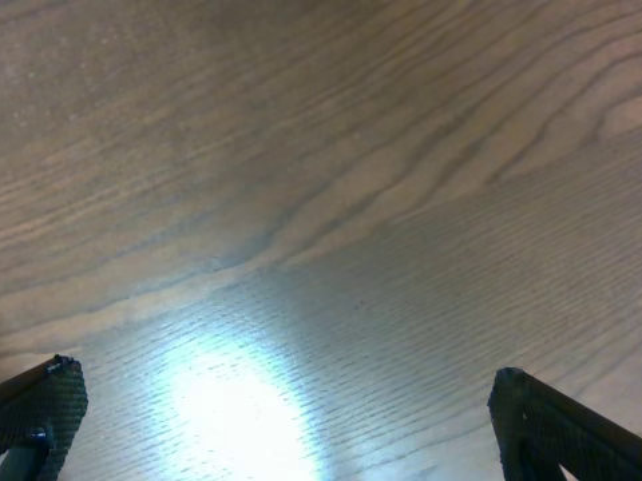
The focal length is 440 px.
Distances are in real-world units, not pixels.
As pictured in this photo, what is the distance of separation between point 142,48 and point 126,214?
0.324 feet

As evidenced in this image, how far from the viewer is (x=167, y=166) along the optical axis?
0.846ft

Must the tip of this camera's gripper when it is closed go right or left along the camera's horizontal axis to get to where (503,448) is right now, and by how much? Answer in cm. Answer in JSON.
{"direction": "right", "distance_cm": 4.7}

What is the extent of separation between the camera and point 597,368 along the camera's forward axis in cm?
32.6

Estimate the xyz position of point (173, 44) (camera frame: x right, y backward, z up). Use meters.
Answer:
(-0.087, -0.246, 0.115)

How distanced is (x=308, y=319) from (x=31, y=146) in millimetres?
202

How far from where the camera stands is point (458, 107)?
0.910 feet

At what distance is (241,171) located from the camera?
0.265 m

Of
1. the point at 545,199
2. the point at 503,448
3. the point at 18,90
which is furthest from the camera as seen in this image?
the point at 545,199

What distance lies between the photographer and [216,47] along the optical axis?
0.820ft

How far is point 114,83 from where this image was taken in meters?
0.245

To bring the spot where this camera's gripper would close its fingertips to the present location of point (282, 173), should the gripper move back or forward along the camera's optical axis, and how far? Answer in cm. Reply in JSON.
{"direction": "forward", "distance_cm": 17.4}

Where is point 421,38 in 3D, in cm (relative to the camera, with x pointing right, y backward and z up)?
(6.0, -26.6, 12.2)

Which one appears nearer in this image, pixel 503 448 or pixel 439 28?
pixel 503 448

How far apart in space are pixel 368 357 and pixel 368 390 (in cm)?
2.5

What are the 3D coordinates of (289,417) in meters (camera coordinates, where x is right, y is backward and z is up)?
(-0.022, -0.300, -0.123)

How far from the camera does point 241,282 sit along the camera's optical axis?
27.8cm

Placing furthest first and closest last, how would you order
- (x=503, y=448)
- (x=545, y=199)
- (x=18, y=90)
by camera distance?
(x=545, y=199), (x=18, y=90), (x=503, y=448)

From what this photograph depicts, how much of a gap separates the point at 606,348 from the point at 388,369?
0.517 ft

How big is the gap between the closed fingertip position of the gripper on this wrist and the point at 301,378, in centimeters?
21.0

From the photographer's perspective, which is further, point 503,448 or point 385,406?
point 385,406

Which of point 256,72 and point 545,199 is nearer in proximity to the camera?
point 256,72

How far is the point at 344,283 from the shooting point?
288mm

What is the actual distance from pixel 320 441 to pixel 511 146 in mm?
237

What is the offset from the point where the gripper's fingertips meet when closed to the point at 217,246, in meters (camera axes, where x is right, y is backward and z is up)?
(-0.058, -0.177, 0.031)

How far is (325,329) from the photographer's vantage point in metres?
0.292

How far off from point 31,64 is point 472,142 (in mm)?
270
